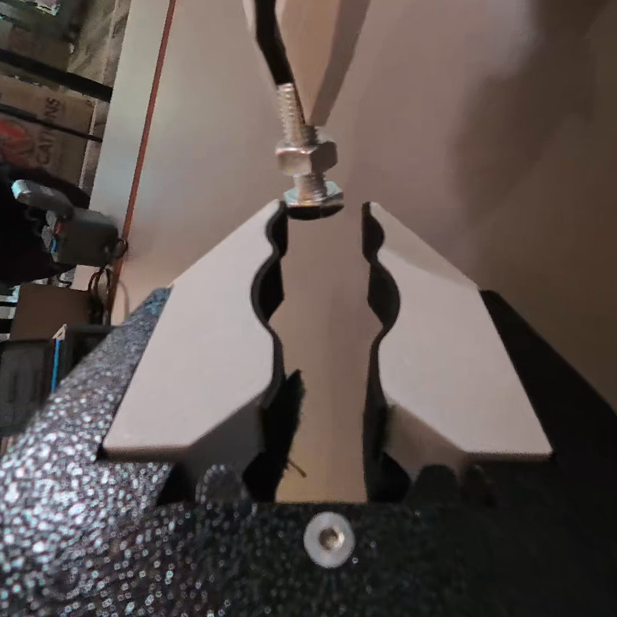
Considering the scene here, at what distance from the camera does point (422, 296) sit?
0.092 metres

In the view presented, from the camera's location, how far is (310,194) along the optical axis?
0.118m

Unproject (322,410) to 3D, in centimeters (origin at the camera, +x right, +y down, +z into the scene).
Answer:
(0.8, 4.3, 19.7)

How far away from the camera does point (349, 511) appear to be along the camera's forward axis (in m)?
0.057

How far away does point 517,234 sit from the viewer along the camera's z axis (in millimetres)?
131

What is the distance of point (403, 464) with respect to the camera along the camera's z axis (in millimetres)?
79

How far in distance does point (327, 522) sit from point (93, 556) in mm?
27

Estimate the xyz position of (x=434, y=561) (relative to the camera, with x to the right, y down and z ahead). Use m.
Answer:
(0.015, 0.028, 0.052)

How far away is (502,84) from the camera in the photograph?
0.135m

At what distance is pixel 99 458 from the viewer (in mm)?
67

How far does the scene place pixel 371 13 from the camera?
18.3 cm

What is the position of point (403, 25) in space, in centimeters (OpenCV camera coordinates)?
(4.3, -12.7, 16.9)

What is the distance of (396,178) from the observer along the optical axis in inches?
6.65
